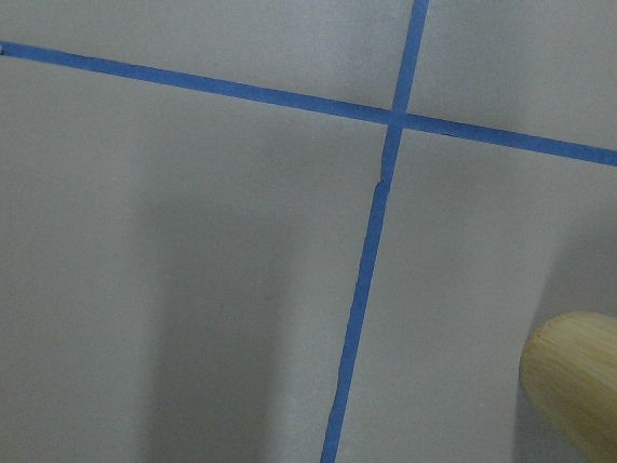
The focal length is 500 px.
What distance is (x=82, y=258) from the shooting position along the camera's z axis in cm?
35.5

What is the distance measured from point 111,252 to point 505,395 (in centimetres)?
28.9

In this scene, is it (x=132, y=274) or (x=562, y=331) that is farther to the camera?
(x=132, y=274)

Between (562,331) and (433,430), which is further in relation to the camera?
(433,430)

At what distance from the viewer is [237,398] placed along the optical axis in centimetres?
35.2

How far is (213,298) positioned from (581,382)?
0.229 m

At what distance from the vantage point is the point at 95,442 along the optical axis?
35.9 centimetres

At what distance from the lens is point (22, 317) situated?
0.359 meters

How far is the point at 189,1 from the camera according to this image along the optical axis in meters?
0.346

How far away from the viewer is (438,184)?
33.9 cm

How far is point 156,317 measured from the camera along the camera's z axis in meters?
0.353

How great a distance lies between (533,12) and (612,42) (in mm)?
55

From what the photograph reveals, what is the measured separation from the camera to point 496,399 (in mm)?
341

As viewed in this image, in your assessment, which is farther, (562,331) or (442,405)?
(442,405)

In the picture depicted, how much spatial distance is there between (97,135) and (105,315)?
0.128 metres

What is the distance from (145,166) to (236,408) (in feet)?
0.596

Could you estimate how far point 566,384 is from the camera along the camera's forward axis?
0.274 m

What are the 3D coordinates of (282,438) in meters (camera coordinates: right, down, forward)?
(-0.018, 0.144, 0.351)

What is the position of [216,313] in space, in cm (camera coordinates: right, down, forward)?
(-6.4, 5.7, 35.1)

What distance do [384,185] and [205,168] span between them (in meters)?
0.124

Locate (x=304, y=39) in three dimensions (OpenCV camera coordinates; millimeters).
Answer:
(-3, -132, 342)
